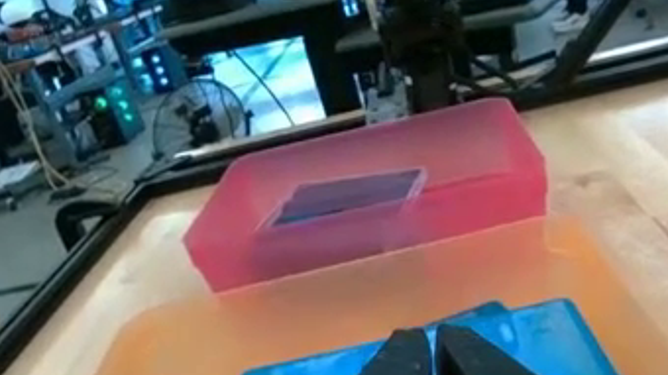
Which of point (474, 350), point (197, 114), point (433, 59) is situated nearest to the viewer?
point (474, 350)

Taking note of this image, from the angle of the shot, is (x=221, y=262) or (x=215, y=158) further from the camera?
(x=215, y=158)

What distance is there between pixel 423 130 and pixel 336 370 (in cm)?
31.0

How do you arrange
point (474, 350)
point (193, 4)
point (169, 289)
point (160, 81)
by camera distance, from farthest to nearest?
1. point (160, 81)
2. point (193, 4)
3. point (169, 289)
4. point (474, 350)

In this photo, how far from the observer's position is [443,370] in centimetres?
9.5

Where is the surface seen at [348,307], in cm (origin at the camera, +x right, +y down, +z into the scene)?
(0.9, 7.1, 37.4)

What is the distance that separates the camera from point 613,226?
17.05 inches

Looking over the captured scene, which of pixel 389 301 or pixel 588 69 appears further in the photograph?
pixel 588 69

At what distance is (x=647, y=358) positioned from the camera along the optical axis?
0.959 feet

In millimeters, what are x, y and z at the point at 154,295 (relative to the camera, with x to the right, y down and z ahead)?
(-148, 90, 527)

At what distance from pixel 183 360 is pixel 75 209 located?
41.7 cm

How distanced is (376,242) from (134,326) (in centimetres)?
16.0

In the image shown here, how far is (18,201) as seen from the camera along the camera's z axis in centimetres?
434.1

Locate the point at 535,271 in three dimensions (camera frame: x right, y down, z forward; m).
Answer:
(0.109, 0.046, 0.338)

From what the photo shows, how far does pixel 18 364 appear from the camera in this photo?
48.1 cm

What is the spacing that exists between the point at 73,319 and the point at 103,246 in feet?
0.471

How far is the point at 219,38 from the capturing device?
4.061 feet

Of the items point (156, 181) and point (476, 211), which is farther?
point (156, 181)

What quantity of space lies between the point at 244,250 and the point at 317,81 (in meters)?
0.760

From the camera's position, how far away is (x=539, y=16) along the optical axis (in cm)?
92.7

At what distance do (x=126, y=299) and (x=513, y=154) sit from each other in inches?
13.41

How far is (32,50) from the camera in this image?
14.213 ft

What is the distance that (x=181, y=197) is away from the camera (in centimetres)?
75.0
